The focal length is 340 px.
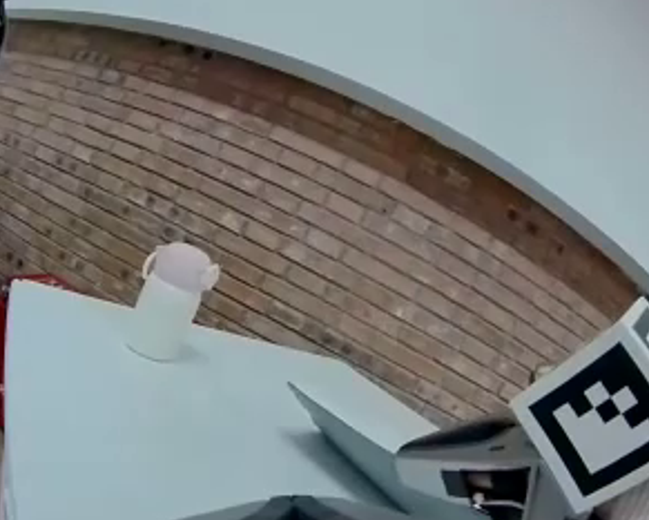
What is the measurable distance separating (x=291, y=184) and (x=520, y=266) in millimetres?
719

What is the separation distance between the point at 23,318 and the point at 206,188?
30.53 inches

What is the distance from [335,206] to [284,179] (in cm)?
16.9

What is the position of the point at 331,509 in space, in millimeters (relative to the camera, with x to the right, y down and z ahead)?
(4, 77, 88)

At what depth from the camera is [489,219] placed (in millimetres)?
973

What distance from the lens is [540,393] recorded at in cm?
13.5

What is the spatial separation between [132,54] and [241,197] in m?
0.724

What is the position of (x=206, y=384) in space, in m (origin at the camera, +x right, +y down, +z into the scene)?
(-0.138, 0.145, 0.361)

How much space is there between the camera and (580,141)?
0.854 m

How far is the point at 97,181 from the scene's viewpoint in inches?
39.51

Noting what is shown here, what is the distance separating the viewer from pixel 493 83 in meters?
0.868

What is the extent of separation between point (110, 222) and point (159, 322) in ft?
2.782

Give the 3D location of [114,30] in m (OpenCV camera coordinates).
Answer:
(-0.764, -0.923, 1.067)

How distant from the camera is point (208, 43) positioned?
0.965 m

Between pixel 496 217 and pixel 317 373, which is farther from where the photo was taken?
pixel 496 217

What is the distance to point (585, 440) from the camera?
4.54 inches

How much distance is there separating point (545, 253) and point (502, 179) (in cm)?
25.5

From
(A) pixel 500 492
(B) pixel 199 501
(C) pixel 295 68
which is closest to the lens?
(A) pixel 500 492

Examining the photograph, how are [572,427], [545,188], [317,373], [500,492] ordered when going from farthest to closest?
[545,188] > [317,373] > [500,492] > [572,427]

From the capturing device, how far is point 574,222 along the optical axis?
89.1 centimetres

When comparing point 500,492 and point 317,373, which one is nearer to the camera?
point 500,492

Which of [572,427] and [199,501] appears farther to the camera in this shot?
[199,501]

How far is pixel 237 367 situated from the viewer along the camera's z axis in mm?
469
